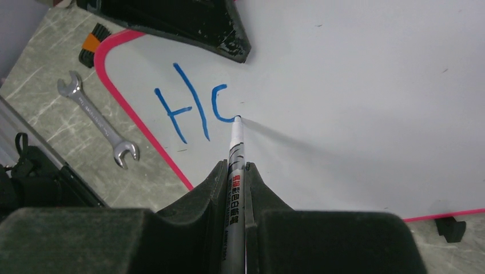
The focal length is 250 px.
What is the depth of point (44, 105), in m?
0.460
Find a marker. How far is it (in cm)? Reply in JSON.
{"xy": [234, 165], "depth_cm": 13.3}
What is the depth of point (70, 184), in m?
0.419
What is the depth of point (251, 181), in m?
0.105
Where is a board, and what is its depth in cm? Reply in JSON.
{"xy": [354, 91], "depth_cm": 16.8}
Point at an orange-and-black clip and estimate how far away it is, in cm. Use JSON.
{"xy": [88, 53], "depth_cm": 43.4}
